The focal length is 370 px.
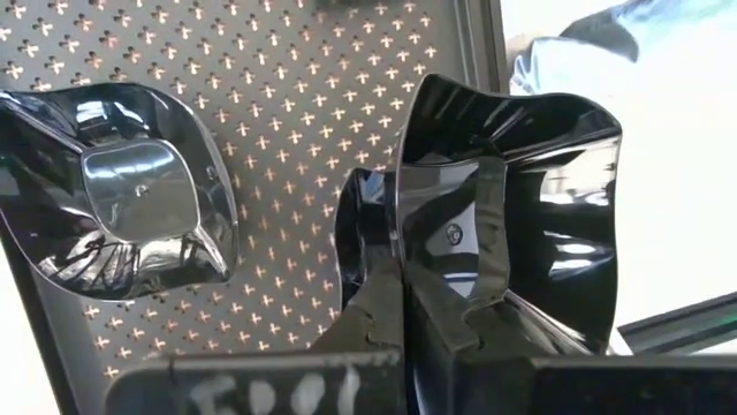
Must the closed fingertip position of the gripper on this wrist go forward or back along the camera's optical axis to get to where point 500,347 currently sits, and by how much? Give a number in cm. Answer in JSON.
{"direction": "back", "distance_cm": 4.9}

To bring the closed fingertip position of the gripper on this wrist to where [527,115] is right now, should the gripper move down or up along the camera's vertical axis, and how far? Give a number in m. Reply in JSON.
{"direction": "up", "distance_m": 0.051}

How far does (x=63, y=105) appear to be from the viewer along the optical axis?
0.150 meters

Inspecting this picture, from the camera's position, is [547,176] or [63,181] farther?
[63,181]

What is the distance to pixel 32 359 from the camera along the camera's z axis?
17.5 centimetres

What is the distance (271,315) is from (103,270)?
0.079m

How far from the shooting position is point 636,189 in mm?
243

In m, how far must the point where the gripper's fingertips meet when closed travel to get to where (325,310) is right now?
0.106

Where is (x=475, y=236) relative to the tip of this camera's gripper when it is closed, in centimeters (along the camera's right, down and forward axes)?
(2.7, -1.0, 2.6)

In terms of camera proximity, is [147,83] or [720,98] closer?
[147,83]

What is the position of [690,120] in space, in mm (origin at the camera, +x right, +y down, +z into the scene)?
(212, -60, 246)

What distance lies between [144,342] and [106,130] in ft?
0.340

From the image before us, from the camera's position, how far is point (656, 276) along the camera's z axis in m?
0.256

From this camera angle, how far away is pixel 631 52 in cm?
22.8

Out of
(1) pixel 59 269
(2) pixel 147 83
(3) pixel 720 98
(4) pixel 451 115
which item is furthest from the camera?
(3) pixel 720 98

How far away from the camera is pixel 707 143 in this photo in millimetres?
252

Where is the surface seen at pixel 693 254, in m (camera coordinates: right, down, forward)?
(0.228, 0.031, 0.261)

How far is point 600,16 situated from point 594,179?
0.152 m

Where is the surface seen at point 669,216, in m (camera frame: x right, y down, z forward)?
(0.204, 0.003, 0.252)

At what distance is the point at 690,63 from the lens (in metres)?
0.240

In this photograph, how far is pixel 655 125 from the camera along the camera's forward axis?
0.240m

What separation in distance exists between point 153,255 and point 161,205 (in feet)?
0.070

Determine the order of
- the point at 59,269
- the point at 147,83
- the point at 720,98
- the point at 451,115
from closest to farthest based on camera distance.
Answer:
the point at 451,115 → the point at 59,269 → the point at 147,83 → the point at 720,98

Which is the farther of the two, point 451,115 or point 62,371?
point 62,371

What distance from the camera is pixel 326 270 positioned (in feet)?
0.657

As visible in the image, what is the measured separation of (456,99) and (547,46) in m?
0.129

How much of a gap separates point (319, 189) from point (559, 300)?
121 mm
